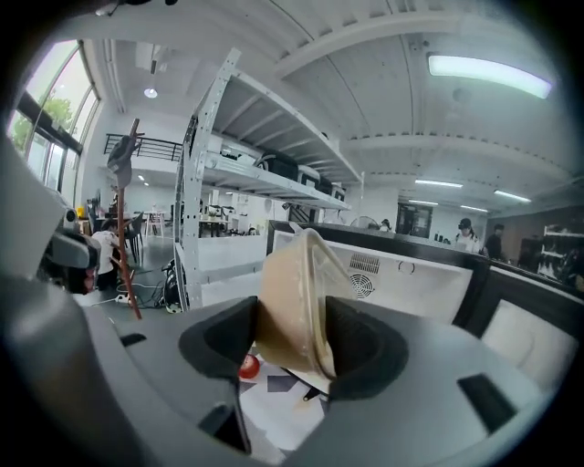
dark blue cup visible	NO
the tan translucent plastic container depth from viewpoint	0.084 m
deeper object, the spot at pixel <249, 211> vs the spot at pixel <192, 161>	the spot at pixel <249, 211>
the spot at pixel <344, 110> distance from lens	1.559 m
